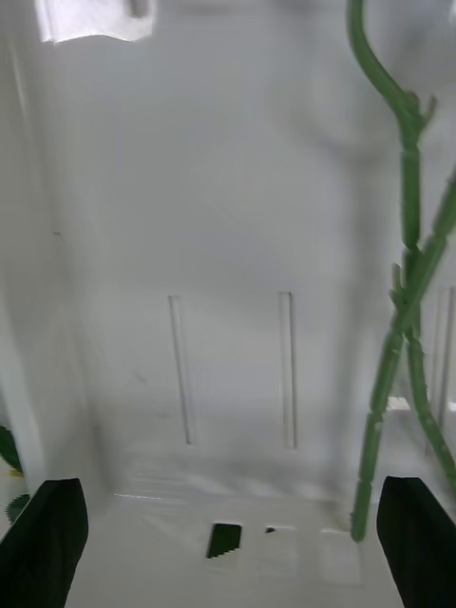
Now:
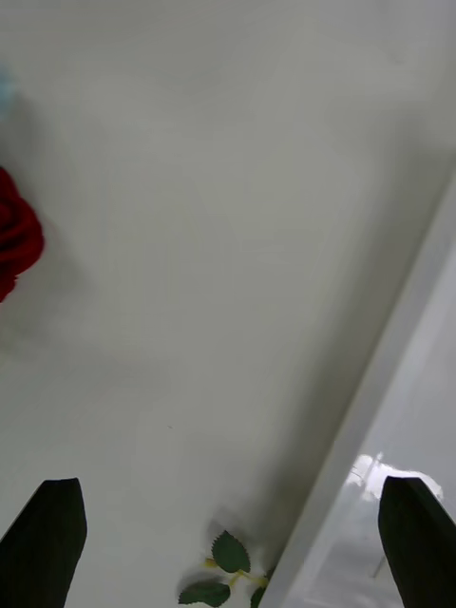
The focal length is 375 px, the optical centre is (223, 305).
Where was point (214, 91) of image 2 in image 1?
out of view
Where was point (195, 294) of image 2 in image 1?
out of view
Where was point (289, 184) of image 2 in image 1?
out of view
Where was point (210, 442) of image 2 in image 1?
out of view
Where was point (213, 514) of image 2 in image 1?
out of view
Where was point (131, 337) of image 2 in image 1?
out of view
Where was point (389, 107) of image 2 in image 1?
out of view
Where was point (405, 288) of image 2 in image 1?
out of view
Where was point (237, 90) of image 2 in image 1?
out of view
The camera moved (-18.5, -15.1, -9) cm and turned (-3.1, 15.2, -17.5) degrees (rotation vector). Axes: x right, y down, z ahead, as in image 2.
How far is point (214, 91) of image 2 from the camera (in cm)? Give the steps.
Match in image 1: out of view, so can't triangulate
Depth by eye ≈ 18.1 cm
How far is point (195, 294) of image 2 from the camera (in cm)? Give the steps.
Match in image 1: out of view, so can't triangulate
Depth by eye ≈ 21.1 cm
